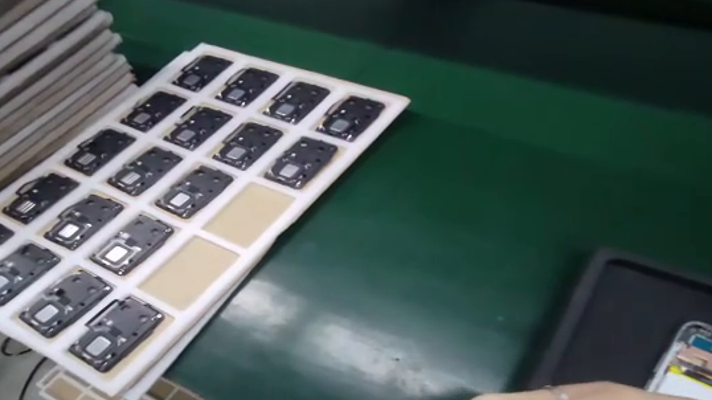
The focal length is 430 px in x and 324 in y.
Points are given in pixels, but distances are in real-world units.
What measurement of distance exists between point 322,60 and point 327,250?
1.080ft

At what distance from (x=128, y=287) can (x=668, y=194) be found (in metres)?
0.448

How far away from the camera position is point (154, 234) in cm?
33.3

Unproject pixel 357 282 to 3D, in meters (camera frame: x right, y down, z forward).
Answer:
(0.001, 0.084, 0.327)

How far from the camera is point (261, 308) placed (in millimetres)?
306

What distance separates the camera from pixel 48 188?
36.1cm

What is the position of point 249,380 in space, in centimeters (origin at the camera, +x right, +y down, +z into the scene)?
(-7.4, 16.9, 27.2)

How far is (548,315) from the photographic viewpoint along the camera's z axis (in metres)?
0.327

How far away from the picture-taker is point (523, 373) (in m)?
0.297

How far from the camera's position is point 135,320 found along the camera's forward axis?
27.8 cm

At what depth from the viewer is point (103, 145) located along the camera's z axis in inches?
15.69

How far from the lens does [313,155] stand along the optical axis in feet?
1.297

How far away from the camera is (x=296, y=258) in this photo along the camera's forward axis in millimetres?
337

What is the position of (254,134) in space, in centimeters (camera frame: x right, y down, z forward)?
(-9.8, -8.1, 41.6)
